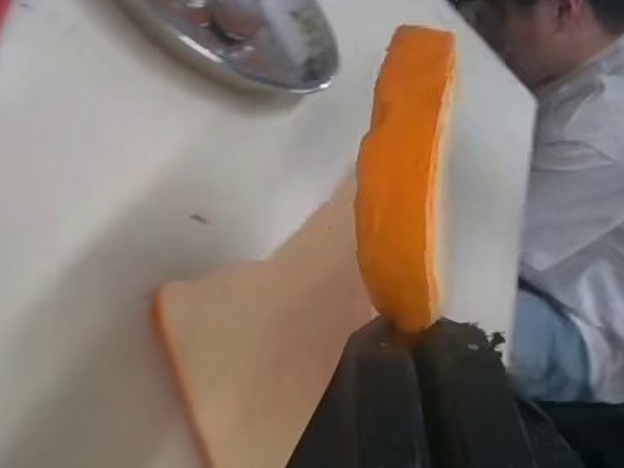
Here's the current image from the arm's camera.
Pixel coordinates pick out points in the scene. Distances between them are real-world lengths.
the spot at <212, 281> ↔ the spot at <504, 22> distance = 29.9 inches
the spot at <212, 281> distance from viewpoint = 8.0 inches
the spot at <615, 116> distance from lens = 30.2 inches
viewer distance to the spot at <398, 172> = 3.3 inches
